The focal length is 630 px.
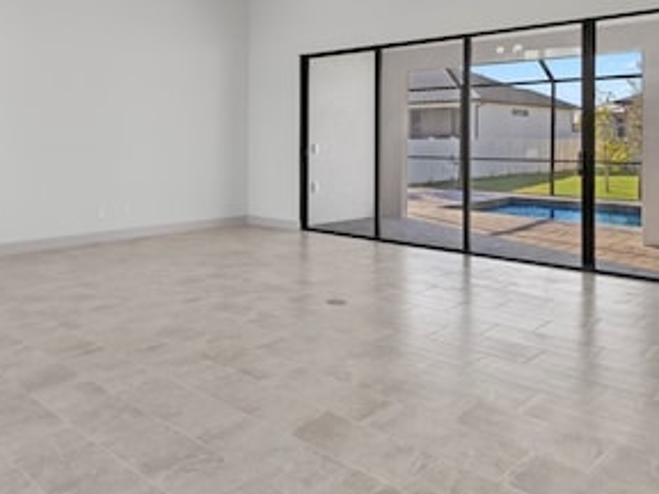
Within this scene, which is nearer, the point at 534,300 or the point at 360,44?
the point at 534,300

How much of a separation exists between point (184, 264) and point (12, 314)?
2079 millimetres

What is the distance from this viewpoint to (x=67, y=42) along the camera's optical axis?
6.58 m

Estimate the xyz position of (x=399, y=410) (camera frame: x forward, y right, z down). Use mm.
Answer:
(3202, 302, 750)

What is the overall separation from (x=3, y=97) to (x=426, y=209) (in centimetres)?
679

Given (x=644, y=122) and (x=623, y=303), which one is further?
(x=644, y=122)

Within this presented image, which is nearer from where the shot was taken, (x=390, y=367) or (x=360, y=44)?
(x=390, y=367)

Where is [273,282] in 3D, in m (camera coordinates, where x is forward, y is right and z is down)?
(5.62, -0.53, 0.29)

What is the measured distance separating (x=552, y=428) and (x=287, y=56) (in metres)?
6.43

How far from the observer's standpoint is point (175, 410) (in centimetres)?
306

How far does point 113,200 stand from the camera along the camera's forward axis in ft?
24.1

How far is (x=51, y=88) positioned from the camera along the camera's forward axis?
6.51m

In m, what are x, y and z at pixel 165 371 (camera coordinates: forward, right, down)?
(3.52, -0.93, 0.67)

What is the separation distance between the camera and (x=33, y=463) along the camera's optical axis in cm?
253

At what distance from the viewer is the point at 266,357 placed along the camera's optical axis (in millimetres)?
3797

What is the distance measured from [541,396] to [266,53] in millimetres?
6468

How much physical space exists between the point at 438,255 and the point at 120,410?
4.70 meters

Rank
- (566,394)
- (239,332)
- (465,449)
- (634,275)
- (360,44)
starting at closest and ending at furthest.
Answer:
1. (465,449)
2. (566,394)
3. (239,332)
4. (634,275)
5. (360,44)

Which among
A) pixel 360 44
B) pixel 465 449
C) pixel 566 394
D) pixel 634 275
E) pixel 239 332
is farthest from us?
pixel 360 44

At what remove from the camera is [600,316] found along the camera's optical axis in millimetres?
4906

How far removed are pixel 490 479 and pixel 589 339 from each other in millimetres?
2020

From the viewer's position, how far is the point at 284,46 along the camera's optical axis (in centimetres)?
833

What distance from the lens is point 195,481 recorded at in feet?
8.20
